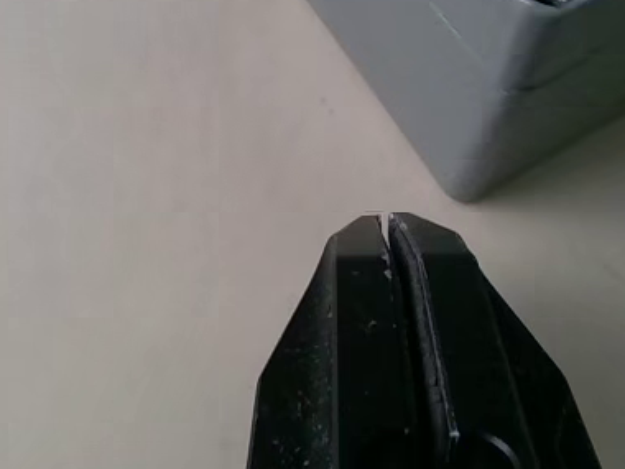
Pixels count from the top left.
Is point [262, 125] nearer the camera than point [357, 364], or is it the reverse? point [357, 364]
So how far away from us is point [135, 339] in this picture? 11.5 cm
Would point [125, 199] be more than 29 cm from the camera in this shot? no
